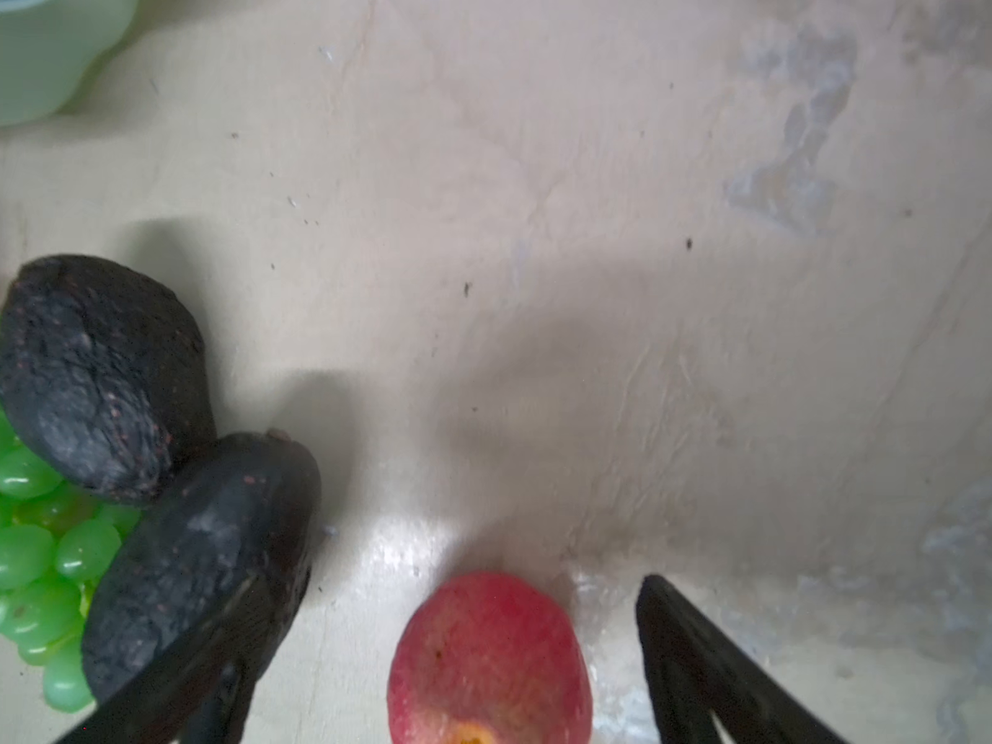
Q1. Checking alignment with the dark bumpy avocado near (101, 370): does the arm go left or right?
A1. Left, that's it.

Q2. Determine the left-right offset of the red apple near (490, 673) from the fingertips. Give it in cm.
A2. That's 1.0cm to the right.

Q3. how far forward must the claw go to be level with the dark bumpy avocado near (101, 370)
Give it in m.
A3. 0.055m ahead.

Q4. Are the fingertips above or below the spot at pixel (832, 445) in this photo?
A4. In the photo, the fingertips are below the spot at pixel (832, 445).

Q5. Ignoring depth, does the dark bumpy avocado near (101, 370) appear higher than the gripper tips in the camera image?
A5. Yes.

